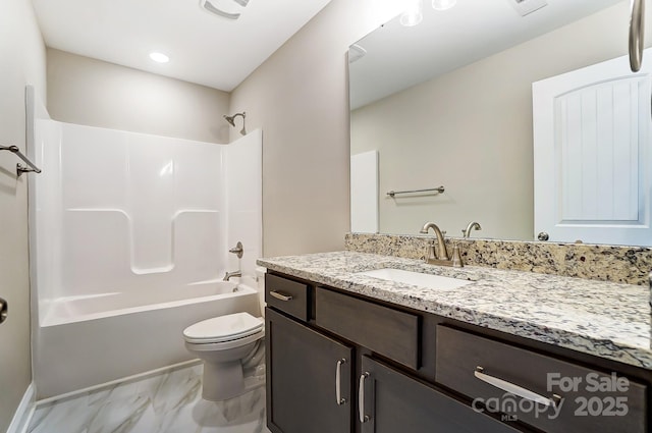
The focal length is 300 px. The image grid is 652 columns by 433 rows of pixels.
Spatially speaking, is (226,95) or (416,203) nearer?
(416,203)

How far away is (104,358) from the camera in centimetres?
194

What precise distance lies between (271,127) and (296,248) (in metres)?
1.03

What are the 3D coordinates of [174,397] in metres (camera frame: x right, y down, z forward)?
(-0.93, 1.11, 1.83)

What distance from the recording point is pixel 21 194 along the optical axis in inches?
66.8

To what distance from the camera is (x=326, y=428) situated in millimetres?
1038

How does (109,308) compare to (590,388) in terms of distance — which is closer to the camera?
(590,388)

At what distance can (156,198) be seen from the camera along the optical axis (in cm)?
284

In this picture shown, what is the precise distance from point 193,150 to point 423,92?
2424 millimetres

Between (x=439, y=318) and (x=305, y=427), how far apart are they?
787mm

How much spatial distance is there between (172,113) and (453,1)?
2.65 m

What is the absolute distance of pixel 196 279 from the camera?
300cm

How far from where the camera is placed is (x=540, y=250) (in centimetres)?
102

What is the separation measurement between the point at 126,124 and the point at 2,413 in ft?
7.39

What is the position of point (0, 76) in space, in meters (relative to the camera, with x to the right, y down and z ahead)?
(-1.46, -0.63, 1.34)

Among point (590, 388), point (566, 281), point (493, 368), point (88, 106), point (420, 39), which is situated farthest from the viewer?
point (88, 106)

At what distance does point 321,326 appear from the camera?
1.06 meters

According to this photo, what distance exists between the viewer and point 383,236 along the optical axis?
1.54 meters

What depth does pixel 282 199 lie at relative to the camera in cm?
230

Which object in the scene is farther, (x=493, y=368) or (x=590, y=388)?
(x=493, y=368)

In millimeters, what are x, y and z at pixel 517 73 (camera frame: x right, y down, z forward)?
(717, -535, 1120)

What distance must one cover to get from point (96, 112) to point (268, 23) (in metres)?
1.73

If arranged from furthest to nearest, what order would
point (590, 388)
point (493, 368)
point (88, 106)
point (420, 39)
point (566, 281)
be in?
point (88, 106) → point (420, 39) → point (566, 281) → point (493, 368) → point (590, 388)
